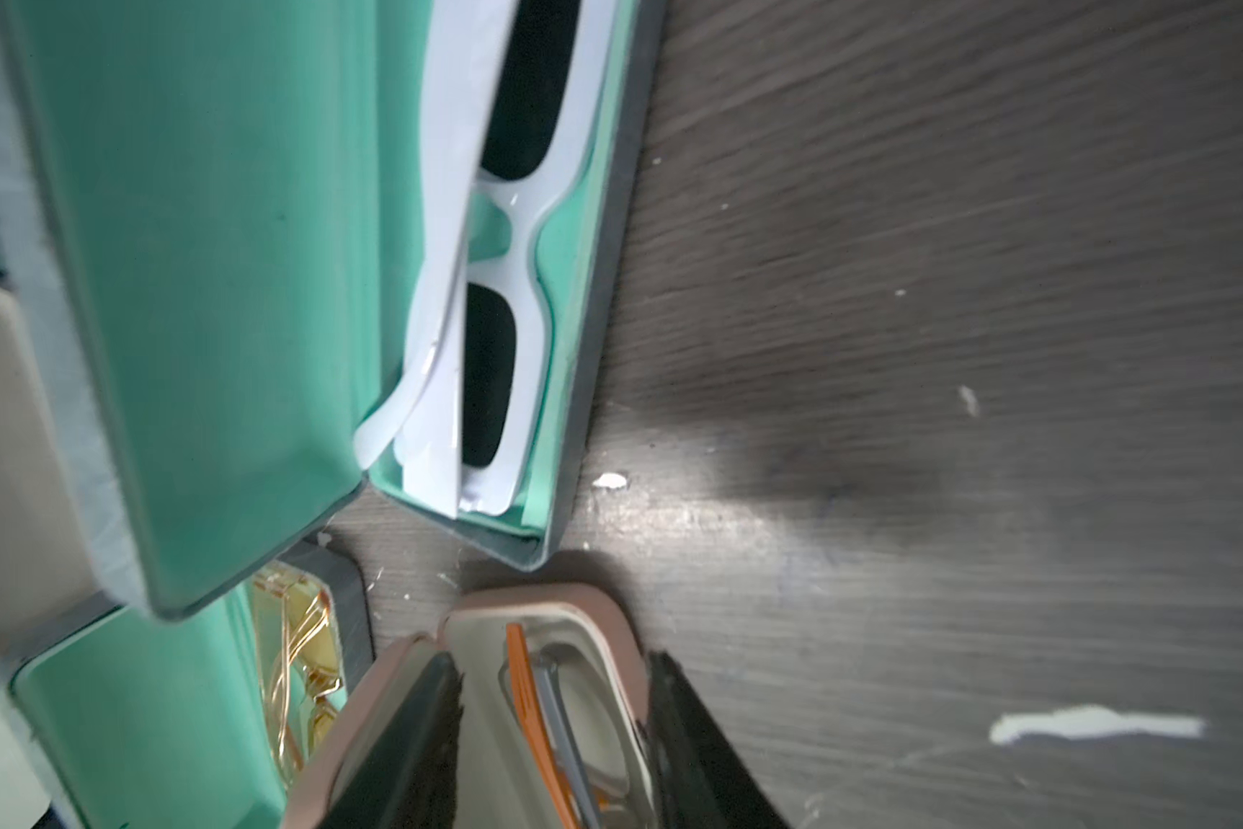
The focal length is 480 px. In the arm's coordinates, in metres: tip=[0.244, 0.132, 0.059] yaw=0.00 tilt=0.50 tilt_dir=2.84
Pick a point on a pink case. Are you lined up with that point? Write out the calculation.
Pink case: at (486, 653)
Spot straight below the gripper: (654, 536)
Gap right in the image ≈ -0.049 m
Gap up in the image ≈ -0.047 m
Image right, in the arm's axes = (cos(yaw), sin(yaw)) = (cos(0.00), sin(0.00)) = (1.000, 0.000)
Image up, in the arm's axes = (-sin(yaw), cos(yaw)) = (0.000, 1.000)
Move = gap right × image right + gap up × image up = -0.049 × (1.000, 0.000) + (-0.047) × (0.000, 1.000) = (-0.049, -0.047) m
Goal = tip + move = (0.244, 0.132) + (-0.049, -0.047) = (0.195, 0.085) m
Distance to move = √((-0.049)² + (-0.047)²) = 0.068 m
Lined up (within 0.02 m)? 0.068 ≥ 0.02, so no
